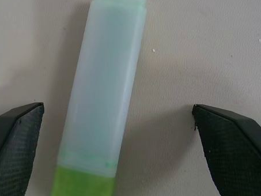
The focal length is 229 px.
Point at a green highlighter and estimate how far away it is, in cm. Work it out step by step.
Position in the image: (101, 112)
Endpoints: (68, 108), (126, 119)
Size in the image = √((126 - 68)² + (119 - 108)²) = 59 px
Physical size ≈ 2.4 cm
Depth = focal length · physical size / size in the image = 229 · 2.4 / 59 = 9.3 cm
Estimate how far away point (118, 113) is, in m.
0.09
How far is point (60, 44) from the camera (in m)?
0.11
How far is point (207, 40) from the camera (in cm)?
10.2
